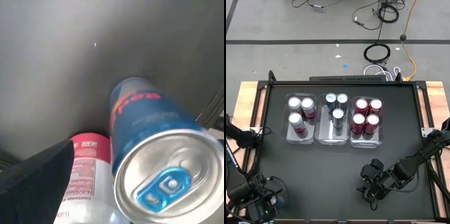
For alignment with the pinkish-red can at (86,171), the direction of travel is left.
Relative to the gripper's fingertips, the blue can at (157,133) is positioned 0.3cm to the right, 2.2cm up and 2.6cm back.
The pinkish-red can at (86,171) has a depth from the camera of 14.5cm.
